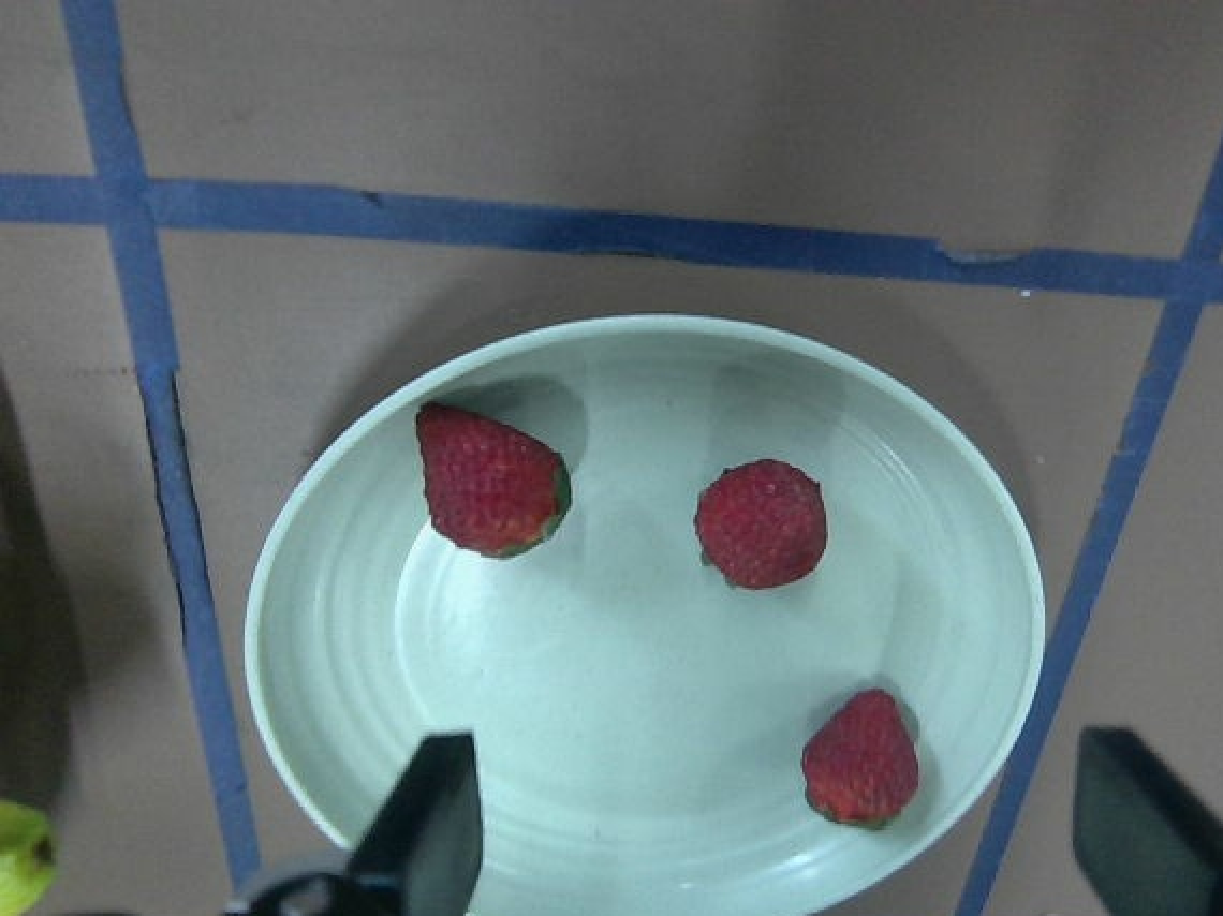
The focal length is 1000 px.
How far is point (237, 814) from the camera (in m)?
0.30
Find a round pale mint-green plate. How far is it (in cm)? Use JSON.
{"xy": [640, 698], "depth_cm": 27.7}
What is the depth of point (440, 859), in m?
0.12
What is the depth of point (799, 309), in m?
0.23
